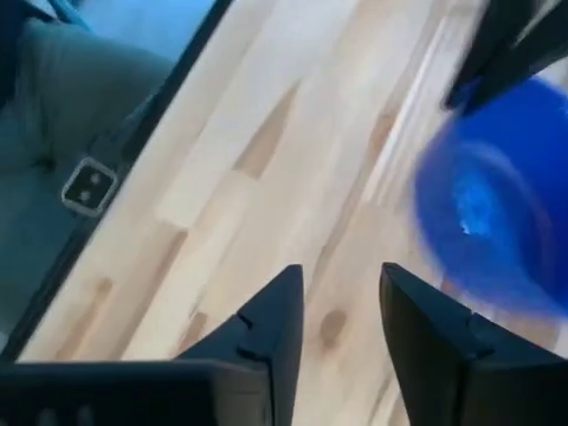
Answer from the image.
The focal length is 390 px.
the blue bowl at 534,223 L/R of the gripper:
right
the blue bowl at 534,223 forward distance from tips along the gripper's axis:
83 millimeters
